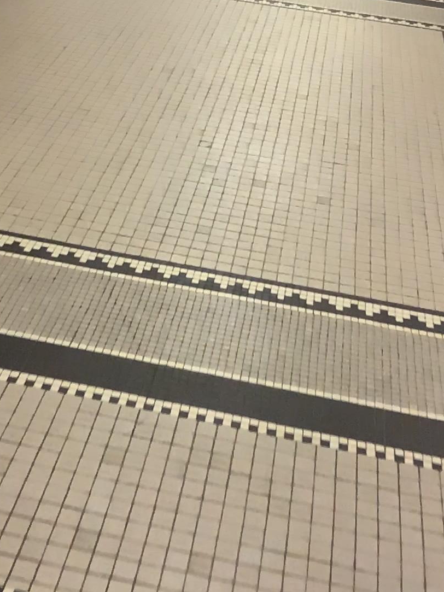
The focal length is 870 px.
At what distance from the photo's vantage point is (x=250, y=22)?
4209 mm

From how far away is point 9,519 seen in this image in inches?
66.0

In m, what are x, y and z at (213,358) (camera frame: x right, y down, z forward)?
(-0.02, 0.15, 2.14)

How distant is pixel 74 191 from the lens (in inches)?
106

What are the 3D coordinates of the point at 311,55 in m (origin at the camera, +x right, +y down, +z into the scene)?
(0.41, -1.10, 3.95)

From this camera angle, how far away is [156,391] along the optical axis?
6.63 feet

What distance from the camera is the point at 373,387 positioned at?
84.5 inches

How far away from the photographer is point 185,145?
3.04 m

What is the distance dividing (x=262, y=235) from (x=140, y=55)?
4.77 ft

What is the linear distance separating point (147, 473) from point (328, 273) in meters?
0.92

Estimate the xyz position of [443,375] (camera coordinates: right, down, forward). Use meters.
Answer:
(0.55, 0.20, 2.22)

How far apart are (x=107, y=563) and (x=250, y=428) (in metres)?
0.48

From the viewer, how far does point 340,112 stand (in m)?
3.45

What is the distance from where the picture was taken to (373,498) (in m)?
1.84

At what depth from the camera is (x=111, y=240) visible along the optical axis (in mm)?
2498
